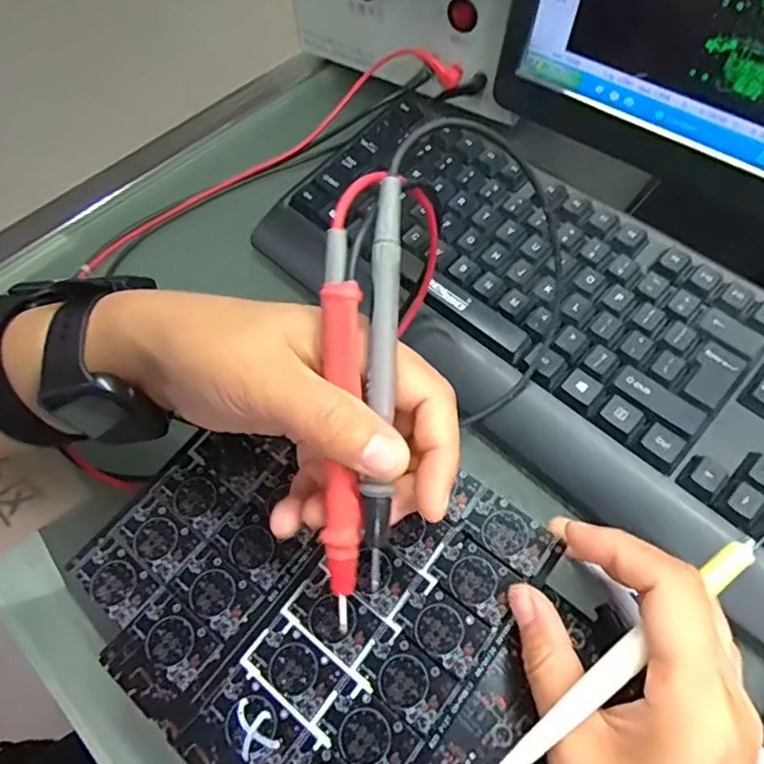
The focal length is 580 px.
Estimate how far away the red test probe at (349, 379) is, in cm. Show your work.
Opposite edges: (342, 226), (339, 629)
True size ≈ 14.3 cm
Size in the image = √((342 − 339)² + (629 − 226)²) = 403 px
Depth = focal length × true size / size in the image = 580 × 14.3 / 403 = 20.6 cm
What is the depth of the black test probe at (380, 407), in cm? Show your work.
Opposite edges: (387, 177), (375, 591)
True size ≈ 14.6 cm
Size in the image = √((387 − 375)² + (591 − 177)²) = 414 px
Depth = focal length × true size / size in the image = 580 × 14.6 / 414 = 20.5 cm
